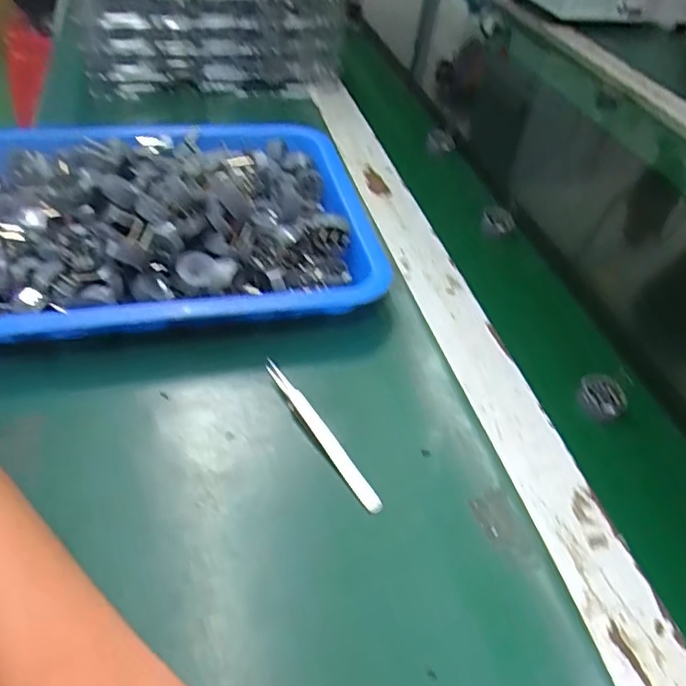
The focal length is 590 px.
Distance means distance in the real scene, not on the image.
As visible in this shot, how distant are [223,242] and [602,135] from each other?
108.2 cm

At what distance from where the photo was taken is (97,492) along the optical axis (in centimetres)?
30.8

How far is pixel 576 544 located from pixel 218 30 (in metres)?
0.631

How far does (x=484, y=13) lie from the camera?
44.46 inches

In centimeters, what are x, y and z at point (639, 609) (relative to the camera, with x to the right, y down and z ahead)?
(14.5, 13.1, 28.9)

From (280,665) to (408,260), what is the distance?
312mm

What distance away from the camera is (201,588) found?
0.278 metres

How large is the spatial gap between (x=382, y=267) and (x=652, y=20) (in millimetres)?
1030

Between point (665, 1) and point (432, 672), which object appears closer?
point (432, 672)

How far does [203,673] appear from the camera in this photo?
255mm

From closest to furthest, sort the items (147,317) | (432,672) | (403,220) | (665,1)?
(432,672) < (147,317) < (403,220) < (665,1)

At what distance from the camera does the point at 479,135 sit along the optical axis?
4.192 ft

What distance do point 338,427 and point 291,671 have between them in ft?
0.443

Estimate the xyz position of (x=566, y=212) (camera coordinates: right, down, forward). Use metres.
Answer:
(0.523, -0.306, 1.382)

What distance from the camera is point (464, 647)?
265 millimetres

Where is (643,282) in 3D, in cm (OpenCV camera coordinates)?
(60.8, -12.2, 119.5)

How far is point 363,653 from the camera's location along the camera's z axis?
0.872 ft

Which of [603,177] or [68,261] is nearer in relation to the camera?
[68,261]

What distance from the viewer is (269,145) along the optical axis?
1.841 feet

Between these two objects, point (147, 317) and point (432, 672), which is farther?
point (147, 317)

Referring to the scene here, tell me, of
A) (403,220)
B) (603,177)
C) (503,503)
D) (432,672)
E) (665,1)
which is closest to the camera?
(432,672)

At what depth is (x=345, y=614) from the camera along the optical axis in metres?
0.277

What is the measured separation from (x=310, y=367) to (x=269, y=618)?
15.8cm
